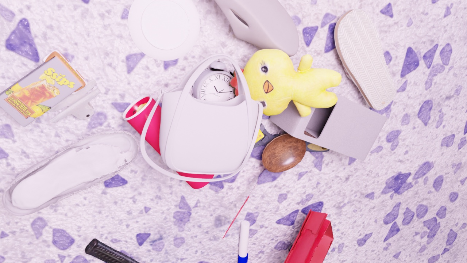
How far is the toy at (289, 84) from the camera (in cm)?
65.7
